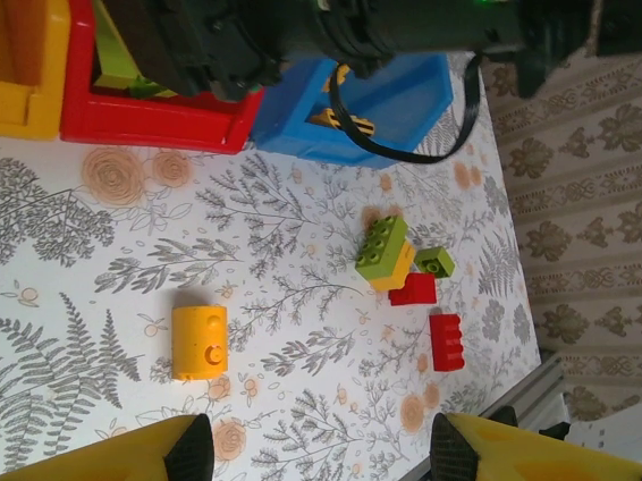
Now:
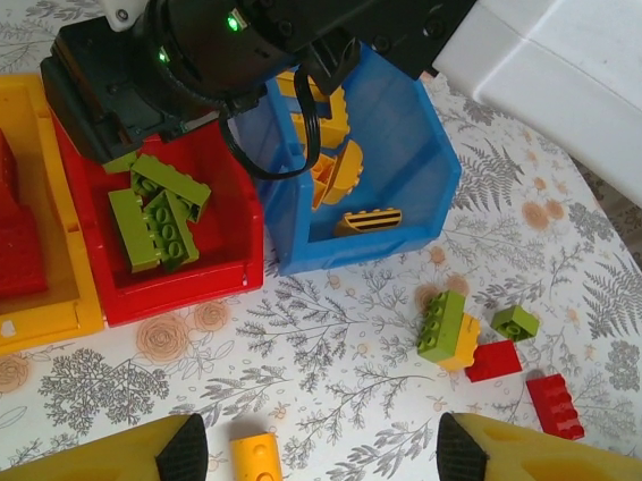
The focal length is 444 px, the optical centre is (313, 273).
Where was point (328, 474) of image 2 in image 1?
[262, 362]
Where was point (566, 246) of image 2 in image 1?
[477, 210]
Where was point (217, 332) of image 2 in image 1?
[175, 190]
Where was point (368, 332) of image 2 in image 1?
[318, 235]
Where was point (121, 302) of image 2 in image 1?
[89, 111]
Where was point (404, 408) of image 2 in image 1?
[336, 315]
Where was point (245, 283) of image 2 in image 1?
[223, 142]
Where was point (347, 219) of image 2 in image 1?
[329, 114]
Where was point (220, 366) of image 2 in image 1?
[174, 228]
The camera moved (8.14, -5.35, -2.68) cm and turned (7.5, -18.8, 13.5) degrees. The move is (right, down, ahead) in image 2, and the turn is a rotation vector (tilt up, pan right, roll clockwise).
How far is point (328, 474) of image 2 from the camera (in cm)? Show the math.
Same point in image 1: (262, 362)
Lens distortion: small
With the camera's turn undone = (262, 362) rotated by (-7.5, 18.8, -13.5) degrees = (440, 420)
Disparity in x = 440 - 328 = 112 px
Pixels from centre = 440 - 313 = 127 px
Depth = (focal length × move right - pixels from centre × move ahead) / disparity = (444 × 8.14 - 127 × (-2.68)) / 112 = (3614.16 - (-340.36)) / 112 = 3954.52 / 112 = 35.3 cm
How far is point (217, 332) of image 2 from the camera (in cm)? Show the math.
Same point in image 1: (175, 190)
Lens distortion: small
With the camera's turn undone = (175, 190) rotated by (-7.5, 18.8, -13.5) degrees = (317, 267)
Disparity in x = 317 - 217 = 100 px
Pixels from centre = 317 - 313 = 4 px
Depth = (focal length × move right - pixels from centre × move ahead) / disparity = (444 × 8.14 - 4 × (-2.68)) / 100 = (3614.16 - (-10.72)) / 100 = 3624.88 / 100 = 36.2 cm
